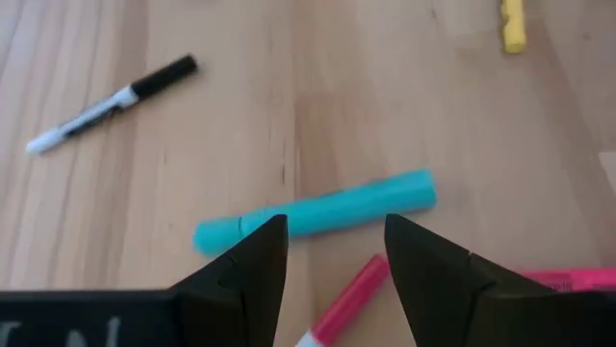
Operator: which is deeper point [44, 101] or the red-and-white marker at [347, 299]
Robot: Point [44, 101]
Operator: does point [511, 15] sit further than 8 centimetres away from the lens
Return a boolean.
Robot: True
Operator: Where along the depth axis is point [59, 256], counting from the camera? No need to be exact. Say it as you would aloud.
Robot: Nineteen centimetres
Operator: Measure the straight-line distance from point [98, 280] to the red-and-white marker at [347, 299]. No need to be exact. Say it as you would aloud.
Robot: Fifteen centimetres
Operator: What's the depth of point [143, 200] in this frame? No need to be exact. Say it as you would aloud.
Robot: Nineteen centimetres
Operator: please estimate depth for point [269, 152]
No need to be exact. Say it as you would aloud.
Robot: Eighteen centimetres
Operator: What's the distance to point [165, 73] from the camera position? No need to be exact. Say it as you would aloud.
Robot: Twenty-one centimetres
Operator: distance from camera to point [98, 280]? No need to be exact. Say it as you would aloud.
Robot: Eighteen centimetres
